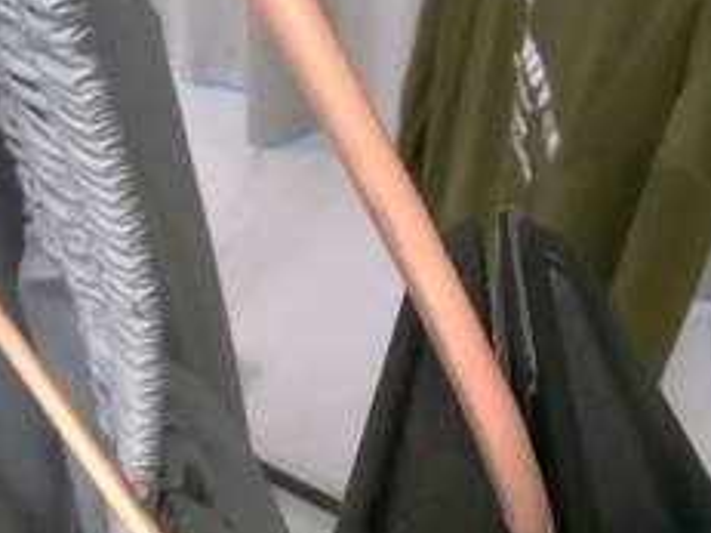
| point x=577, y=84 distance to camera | 49.7cm. |
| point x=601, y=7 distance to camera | 45.8cm. |
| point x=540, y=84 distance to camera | 54.9cm. |
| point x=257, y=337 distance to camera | 138.7cm. |
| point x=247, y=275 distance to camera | 146.9cm. |
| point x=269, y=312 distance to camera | 142.1cm. |
